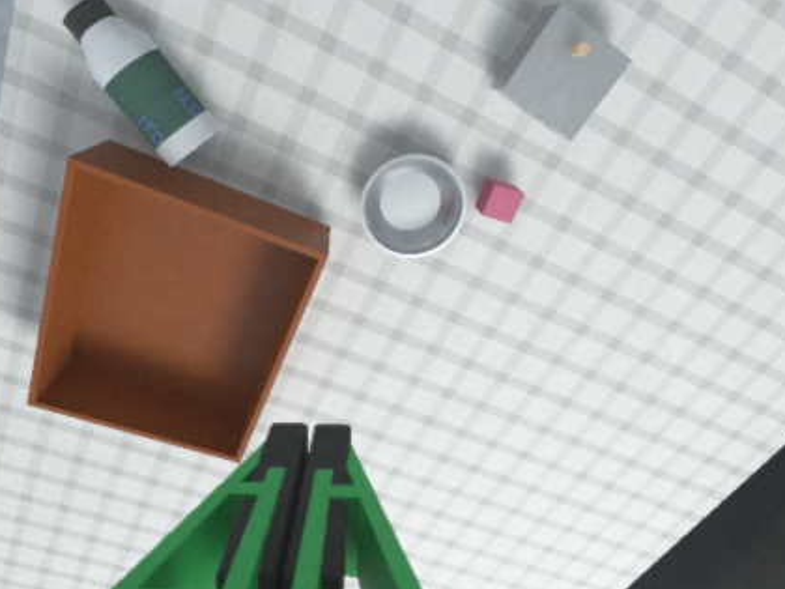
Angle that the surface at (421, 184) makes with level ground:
2 deg
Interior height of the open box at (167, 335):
0.058 metres
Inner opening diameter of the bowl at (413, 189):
0.076 metres
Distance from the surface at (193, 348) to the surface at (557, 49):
0.373 metres
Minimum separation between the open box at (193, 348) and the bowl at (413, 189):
0.027 metres
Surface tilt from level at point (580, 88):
0 deg
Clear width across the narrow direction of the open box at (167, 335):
0.168 metres
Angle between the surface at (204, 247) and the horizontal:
0 deg
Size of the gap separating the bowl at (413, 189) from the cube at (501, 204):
0.012 metres
